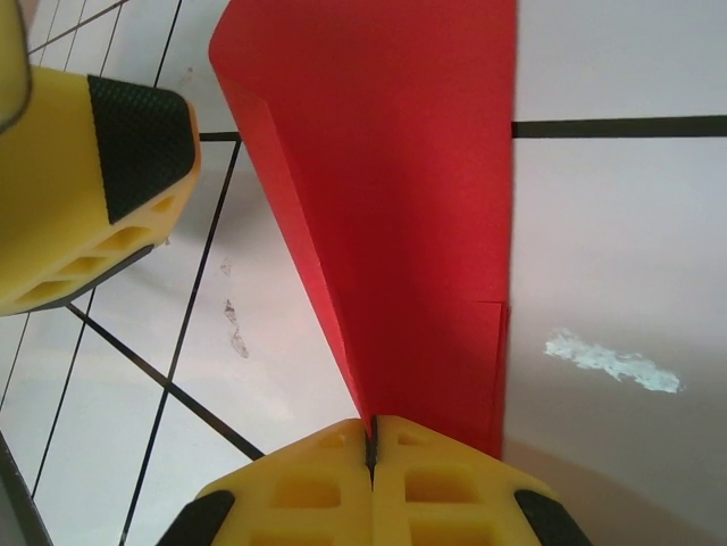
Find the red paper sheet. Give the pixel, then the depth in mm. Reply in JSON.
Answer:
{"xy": [398, 195], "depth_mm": 116}

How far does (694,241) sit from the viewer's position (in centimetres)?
7.5

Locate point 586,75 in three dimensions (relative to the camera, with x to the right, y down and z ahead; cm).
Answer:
(4.7, -4.2, 9.3)

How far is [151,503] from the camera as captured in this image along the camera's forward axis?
6.45 inches

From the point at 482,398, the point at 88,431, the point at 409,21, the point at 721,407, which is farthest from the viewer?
the point at 88,431

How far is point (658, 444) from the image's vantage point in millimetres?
73

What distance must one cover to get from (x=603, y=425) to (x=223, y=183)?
0.151 m

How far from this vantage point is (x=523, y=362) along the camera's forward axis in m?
0.090

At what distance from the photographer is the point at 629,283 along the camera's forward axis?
0.080m

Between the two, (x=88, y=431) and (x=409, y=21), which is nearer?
(x=409, y=21)

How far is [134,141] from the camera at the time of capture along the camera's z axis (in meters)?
0.085

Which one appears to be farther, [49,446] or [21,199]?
[49,446]

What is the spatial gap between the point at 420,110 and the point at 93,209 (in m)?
0.079

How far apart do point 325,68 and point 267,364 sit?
0.094 meters

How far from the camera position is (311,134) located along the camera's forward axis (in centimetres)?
13.9

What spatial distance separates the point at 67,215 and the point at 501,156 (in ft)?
0.296

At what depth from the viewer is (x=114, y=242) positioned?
96 millimetres

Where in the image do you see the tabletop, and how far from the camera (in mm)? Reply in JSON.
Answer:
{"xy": [612, 226], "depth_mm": 84}

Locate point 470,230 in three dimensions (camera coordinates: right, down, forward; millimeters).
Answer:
(24, -11, 102)
